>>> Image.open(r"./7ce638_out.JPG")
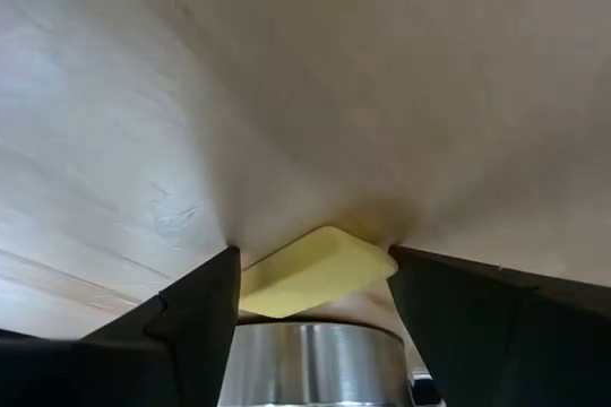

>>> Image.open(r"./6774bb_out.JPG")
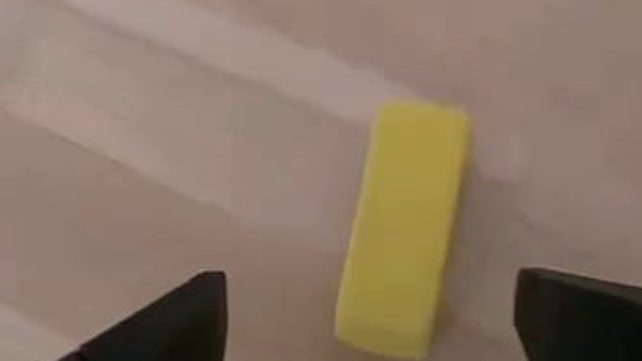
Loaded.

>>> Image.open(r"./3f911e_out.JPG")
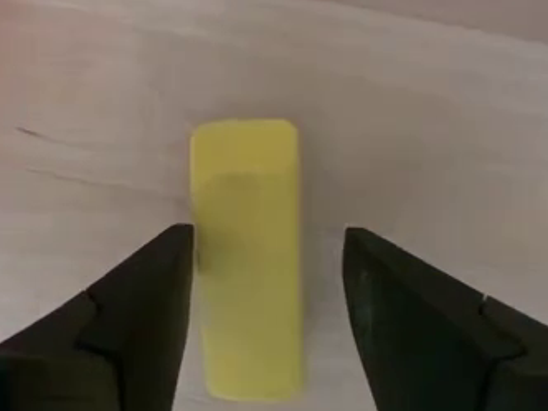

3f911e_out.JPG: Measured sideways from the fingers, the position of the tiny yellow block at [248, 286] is 0.004 m left.
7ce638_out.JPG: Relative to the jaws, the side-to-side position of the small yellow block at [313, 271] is 0.002 m left.
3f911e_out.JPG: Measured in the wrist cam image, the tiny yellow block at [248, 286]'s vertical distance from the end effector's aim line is 0.006 m down.
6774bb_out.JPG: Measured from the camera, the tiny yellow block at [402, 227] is 0.140 m away.
